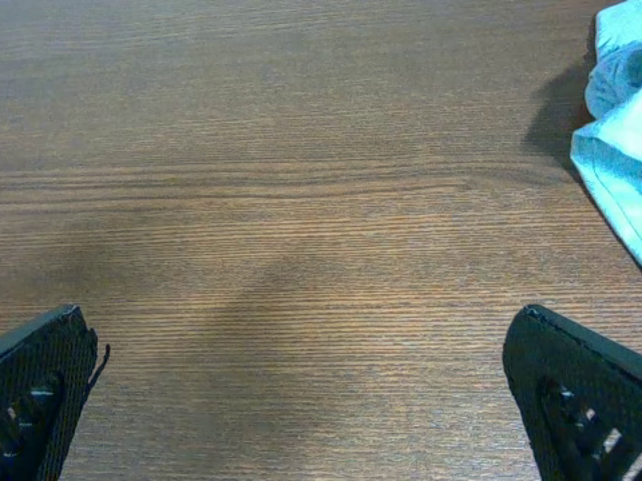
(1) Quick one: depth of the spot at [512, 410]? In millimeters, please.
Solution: approximately 200 millimeters
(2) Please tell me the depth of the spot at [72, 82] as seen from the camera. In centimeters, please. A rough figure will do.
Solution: approximately 34 centimeters
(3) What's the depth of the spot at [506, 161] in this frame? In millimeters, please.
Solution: approximately 277 millimeters
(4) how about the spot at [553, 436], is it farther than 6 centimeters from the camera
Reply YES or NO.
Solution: YES
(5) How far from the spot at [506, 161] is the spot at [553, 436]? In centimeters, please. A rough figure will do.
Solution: approximately 22 centimeters
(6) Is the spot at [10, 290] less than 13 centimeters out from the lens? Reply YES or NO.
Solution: NO
